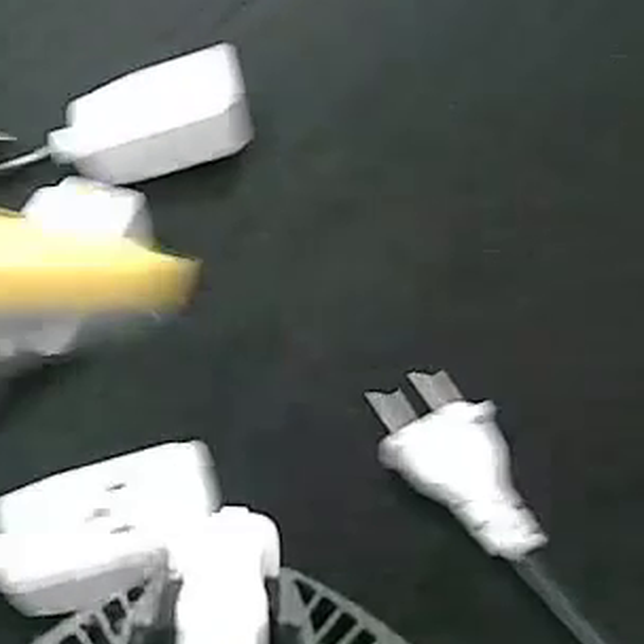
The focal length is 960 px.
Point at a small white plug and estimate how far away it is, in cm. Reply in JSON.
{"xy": [445, 452], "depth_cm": 23.1}
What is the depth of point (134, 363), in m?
0.26
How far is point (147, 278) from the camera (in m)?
0.15
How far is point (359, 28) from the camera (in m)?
0.32
